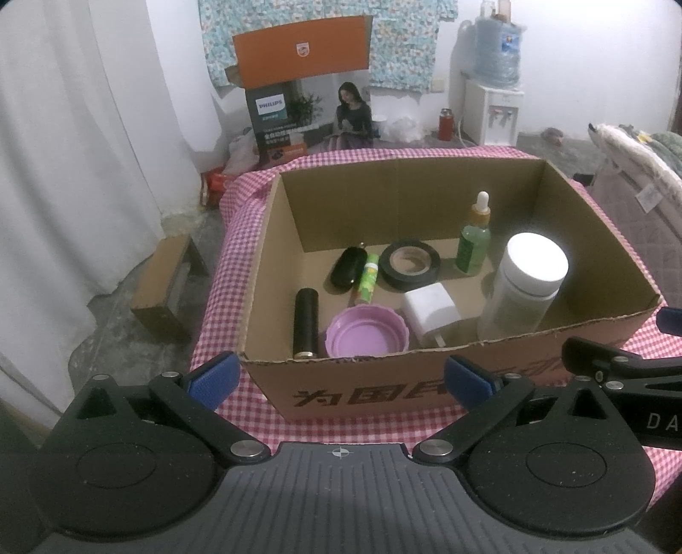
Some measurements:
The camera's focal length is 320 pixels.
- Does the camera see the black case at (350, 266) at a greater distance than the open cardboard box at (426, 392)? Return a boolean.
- true
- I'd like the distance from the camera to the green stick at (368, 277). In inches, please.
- I'd say 12.7 inches.
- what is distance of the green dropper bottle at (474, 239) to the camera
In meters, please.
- Maybe 0.296 meters.
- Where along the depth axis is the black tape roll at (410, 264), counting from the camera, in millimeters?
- Estimated at 337 millimeters.
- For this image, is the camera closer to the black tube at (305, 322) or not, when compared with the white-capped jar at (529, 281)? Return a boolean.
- false
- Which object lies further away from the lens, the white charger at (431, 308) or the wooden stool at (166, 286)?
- The wooden stool is the farther one.
